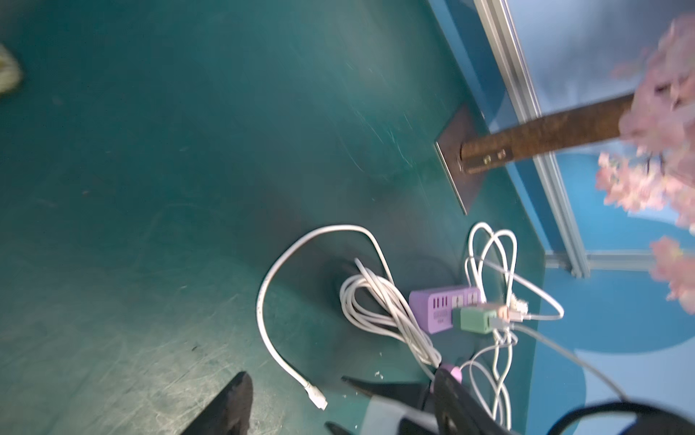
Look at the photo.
Quick one: depth of the metal plate at 459,132, in meters? Roughly is fine. Leave out the unit. Answer: 0.43
Please estimate how far the purple power strip at 433,302 lies ahead of the gripper tips along its pointing axis. Give it in meters. Roughly is fine. Leave out the unit. Answer: 0.19
how do i move the hand so it points straight at the metal plate at 459,132, left/right and up/down
Give it in meters. Roughly is fine. Leave out the unit. Count right and down as positive. Answer: [+0.21, -0.05]
In which direction and by how much should the end effector translate sideways to align with the purple power strip at 433,302, in meters? Roughly is fine. Leave out the unit. Count right as positive. Answer: +0.12
